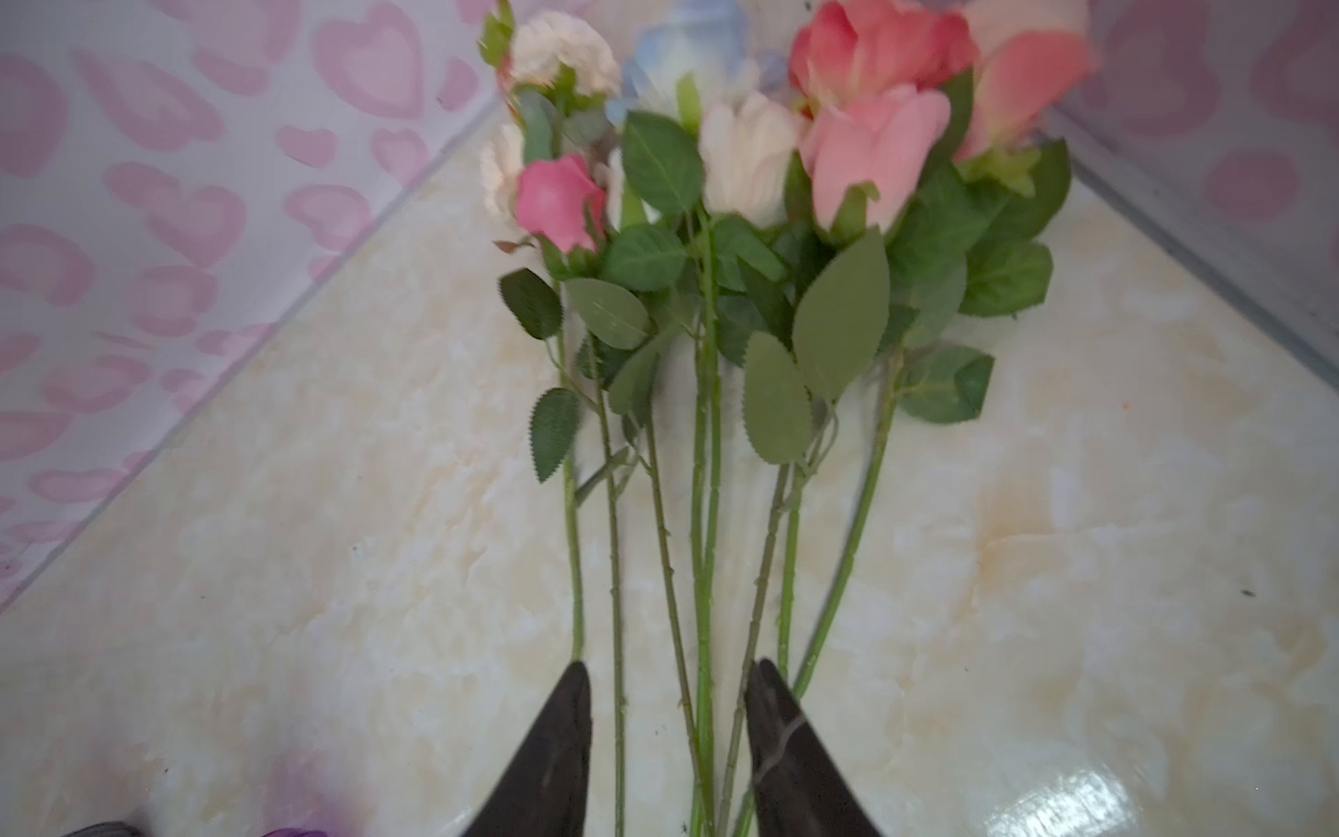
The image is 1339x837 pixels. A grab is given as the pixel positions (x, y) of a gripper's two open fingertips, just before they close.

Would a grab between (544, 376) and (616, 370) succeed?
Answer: No

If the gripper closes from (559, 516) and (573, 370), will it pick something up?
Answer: Yes

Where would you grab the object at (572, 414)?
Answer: [[565, 368], [589, 511]]

